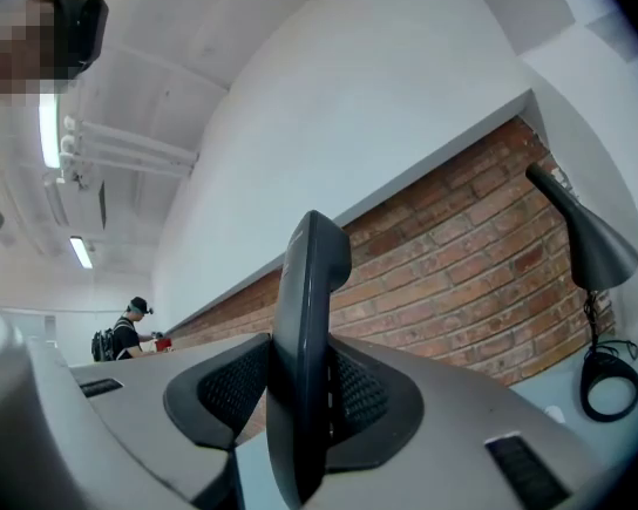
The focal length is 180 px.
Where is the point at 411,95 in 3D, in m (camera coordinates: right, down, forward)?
(0.274, -0.438, 0.367)

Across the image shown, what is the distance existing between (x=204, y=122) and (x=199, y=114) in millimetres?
106

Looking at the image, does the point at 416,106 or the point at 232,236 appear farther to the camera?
the point at 232,236

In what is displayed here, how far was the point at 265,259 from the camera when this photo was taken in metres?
0.69

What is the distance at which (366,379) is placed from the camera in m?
0.07

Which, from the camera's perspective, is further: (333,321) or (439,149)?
(333,321)

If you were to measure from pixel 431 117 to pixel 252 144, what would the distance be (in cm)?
80.9

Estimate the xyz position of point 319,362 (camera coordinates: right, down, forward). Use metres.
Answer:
(0.001, 0.059, 0.089)

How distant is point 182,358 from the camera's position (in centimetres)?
5.9

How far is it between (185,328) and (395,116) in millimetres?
2771

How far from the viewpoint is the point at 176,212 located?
1.73 meters

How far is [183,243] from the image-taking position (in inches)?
57.31

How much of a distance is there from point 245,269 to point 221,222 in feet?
1.30

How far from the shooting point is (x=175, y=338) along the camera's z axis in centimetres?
231.6

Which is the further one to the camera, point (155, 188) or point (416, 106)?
point (155, 188)

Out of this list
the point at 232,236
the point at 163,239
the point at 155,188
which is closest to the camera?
the point at 232,236

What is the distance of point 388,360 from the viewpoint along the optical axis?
0.07 metres

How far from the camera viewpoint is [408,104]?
37.6 centimetres

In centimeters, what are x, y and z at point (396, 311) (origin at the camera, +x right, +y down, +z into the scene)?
(24.9, 17.9, 54.0)

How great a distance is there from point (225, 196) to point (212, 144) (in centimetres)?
68.6

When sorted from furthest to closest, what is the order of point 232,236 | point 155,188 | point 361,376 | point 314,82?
point 155,188
point 232,236
point 314,82
point 361,376

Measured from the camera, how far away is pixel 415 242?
1.684 feet

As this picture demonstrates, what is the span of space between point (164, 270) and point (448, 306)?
3.16 metres
